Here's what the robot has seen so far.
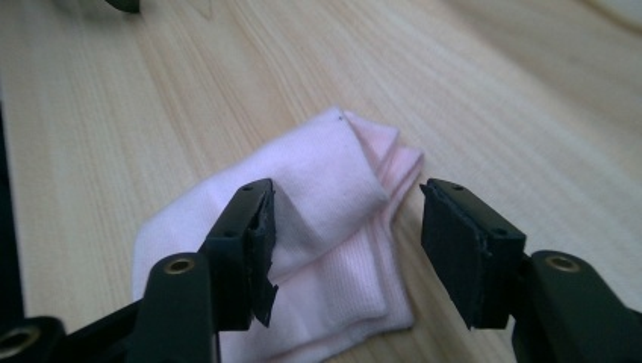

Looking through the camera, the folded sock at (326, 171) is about 9 cm away.
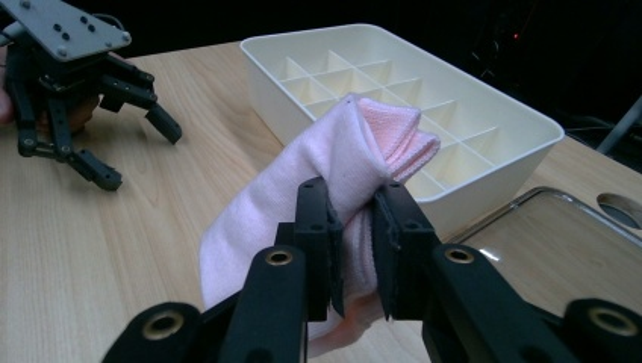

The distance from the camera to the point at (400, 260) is 7 cm.
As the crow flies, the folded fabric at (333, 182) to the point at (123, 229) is 24 cm.
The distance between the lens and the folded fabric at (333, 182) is 10 cm.
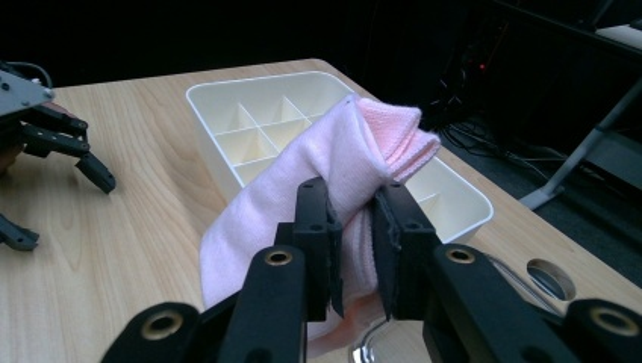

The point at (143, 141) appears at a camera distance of 40 cm.
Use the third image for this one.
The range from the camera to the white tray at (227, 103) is 40 cm.
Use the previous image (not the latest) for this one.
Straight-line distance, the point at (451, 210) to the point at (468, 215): 4 cm.
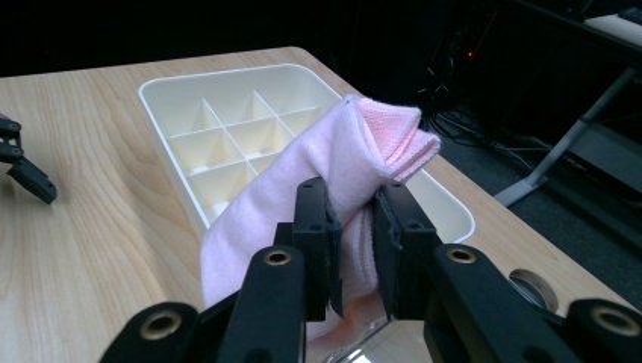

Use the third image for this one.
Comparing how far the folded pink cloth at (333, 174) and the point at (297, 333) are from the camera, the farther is the folded pink cloth at (333, 174).
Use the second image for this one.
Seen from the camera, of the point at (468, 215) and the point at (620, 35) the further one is the point at (620, 35).
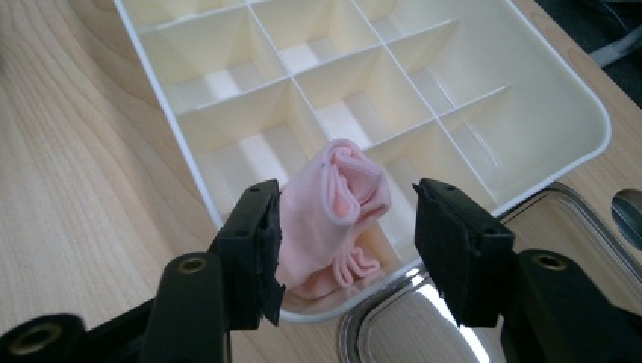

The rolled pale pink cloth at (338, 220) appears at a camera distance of 14 cm.
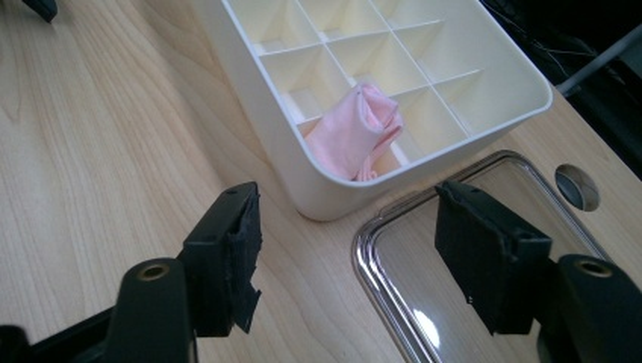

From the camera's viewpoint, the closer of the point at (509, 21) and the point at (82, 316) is the point at (82, 316).
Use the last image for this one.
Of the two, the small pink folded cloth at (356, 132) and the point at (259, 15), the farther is the point at (259, 15).
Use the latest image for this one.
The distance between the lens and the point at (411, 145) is 28 cm.
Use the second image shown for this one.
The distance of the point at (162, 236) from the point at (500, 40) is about 192 cm.
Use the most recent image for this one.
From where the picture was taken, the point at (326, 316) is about 21 cm away.
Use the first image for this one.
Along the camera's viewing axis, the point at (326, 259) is 10 cm out.
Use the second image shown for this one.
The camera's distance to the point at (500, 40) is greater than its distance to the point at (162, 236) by 142 cm.
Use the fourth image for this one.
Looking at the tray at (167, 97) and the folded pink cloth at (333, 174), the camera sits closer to the folded pink cloth.
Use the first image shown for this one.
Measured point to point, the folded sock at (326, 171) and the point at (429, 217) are 3 cm apart.
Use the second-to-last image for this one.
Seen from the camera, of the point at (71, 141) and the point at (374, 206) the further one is the point at (71, 141).
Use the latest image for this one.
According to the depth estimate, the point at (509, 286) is 7 cm from the camera.
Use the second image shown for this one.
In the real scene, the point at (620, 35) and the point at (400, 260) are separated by 203 cm, point to point.
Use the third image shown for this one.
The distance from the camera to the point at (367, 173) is 9 cm.
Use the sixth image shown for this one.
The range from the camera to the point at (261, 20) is 27 cm.
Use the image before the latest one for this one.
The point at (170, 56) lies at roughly 21 cm from the camera.
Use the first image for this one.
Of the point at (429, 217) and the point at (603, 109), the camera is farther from the point at (603, 109).
